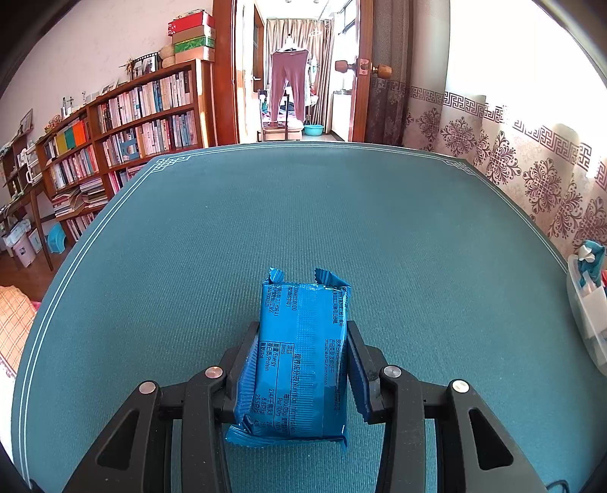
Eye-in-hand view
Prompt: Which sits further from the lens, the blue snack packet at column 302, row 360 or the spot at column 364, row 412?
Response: the blue snack packet at column 302, row 360

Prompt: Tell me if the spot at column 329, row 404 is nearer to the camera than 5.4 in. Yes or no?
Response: yes

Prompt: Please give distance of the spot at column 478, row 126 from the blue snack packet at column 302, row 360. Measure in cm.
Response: 83.8 cm

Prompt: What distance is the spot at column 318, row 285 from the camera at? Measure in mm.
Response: 118 mm

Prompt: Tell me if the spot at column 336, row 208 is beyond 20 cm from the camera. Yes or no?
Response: yes

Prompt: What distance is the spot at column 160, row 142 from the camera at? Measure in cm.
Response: 104.8 cm

